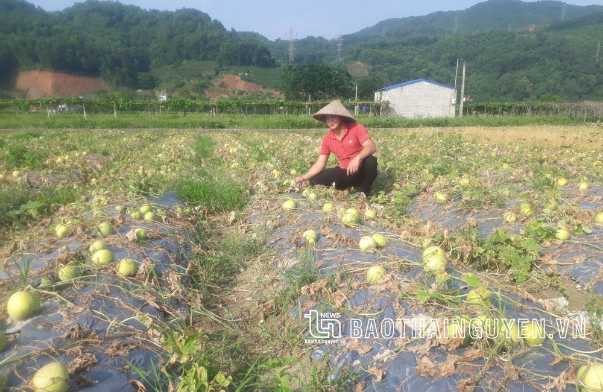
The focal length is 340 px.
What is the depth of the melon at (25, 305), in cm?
211.3
